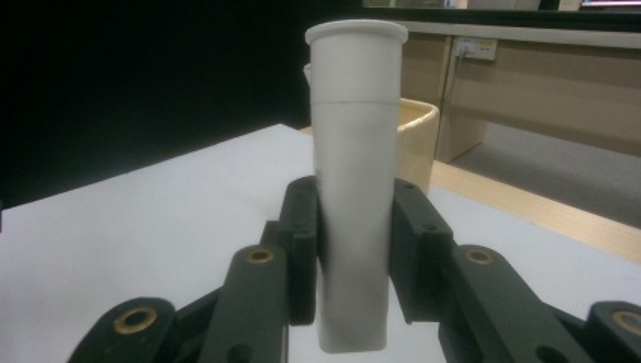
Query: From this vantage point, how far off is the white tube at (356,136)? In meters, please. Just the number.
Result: 0.079
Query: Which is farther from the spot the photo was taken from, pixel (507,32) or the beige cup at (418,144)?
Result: pixel (507,32)
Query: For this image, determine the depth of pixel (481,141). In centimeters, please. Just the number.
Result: 211.6
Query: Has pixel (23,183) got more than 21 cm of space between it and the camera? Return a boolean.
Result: true
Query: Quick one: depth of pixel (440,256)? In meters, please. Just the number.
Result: 0.071
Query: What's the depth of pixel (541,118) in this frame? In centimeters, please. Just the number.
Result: 137.0
